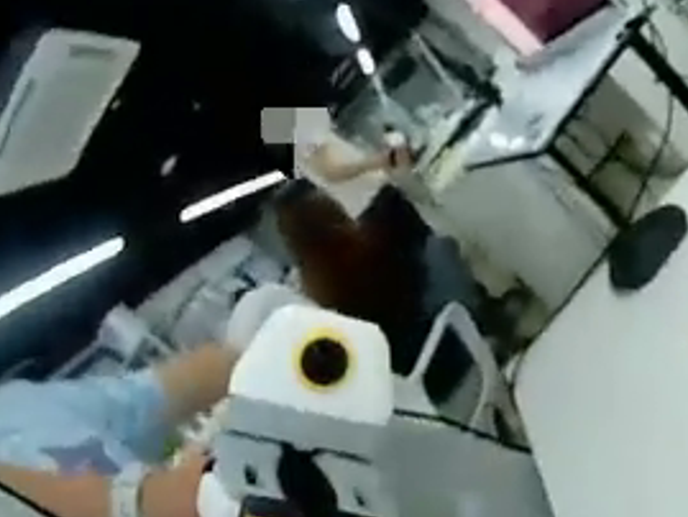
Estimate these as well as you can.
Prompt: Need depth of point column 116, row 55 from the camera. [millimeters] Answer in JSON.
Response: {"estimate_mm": 2507}

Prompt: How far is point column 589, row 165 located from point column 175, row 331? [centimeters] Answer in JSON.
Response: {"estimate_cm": 445.0}

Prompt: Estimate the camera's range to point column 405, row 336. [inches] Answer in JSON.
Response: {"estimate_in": 59.9}

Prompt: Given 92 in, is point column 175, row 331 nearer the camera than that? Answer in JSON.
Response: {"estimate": false}

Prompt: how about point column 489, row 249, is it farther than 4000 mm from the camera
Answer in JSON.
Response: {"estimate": false}

